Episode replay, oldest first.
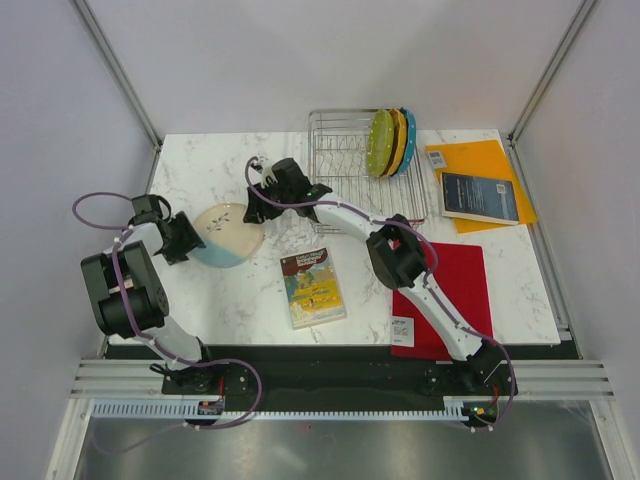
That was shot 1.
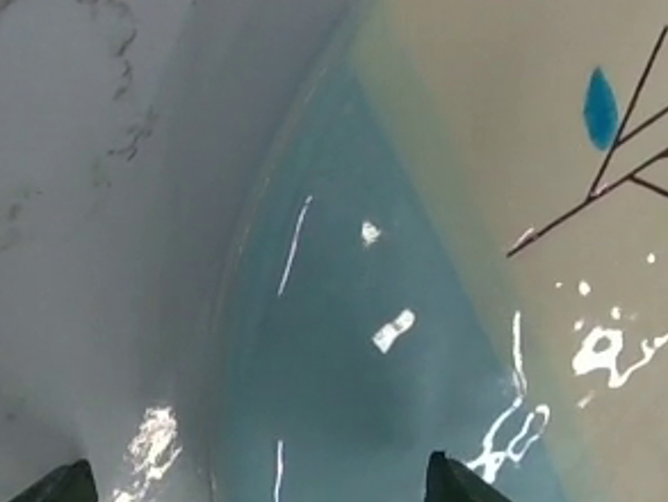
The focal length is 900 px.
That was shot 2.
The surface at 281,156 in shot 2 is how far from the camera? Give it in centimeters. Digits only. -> 14.0
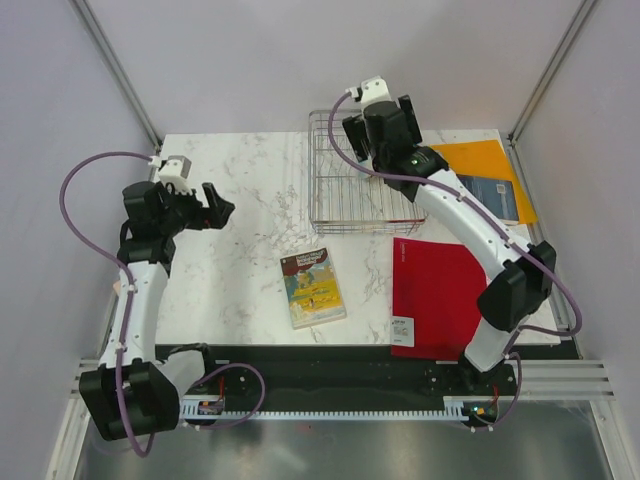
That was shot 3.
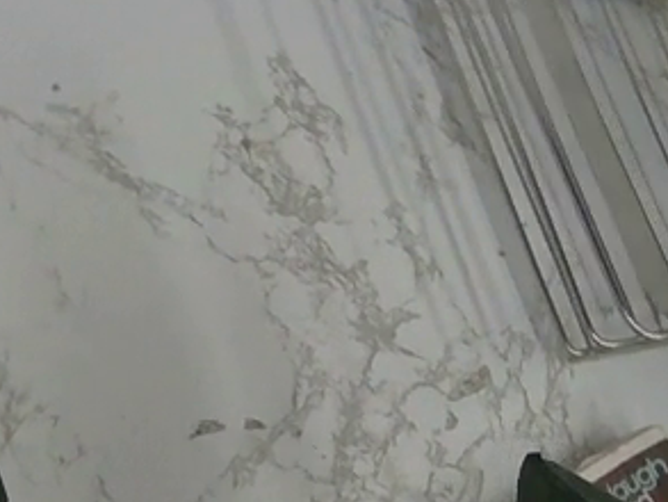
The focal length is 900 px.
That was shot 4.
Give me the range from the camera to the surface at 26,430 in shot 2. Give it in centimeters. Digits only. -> 13.9
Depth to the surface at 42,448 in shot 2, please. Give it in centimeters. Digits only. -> 14.1
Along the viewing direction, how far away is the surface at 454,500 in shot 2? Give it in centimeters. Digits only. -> 12.4
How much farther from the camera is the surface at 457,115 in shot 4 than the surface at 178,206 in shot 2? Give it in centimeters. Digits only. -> 34.0
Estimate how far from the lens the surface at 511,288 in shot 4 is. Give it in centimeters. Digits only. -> 44.5
